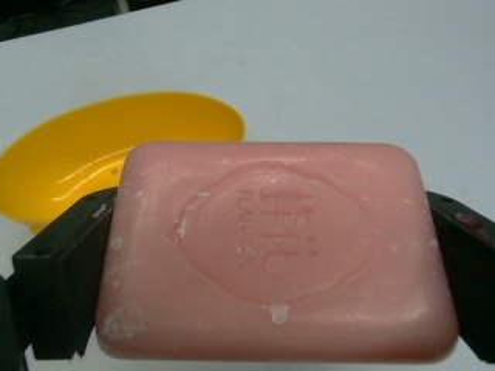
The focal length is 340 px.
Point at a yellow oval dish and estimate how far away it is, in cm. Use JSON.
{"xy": [61, 163], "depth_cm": 18.5}
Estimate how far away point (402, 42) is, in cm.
31.0
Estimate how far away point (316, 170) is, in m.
0.079
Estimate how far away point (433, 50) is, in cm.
30.4
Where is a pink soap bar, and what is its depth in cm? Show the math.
Location: (276, 265)
Edges: (106, 249), (440, 253)
Apparent size = sqrt((440 - 106)**2 + (253 - 249)**2) = 334 px
Physical size ~ 7.3 cm
Distance = focal length * physical size / apparent size = 340 * 7.3 / 334 = 7.4 cm
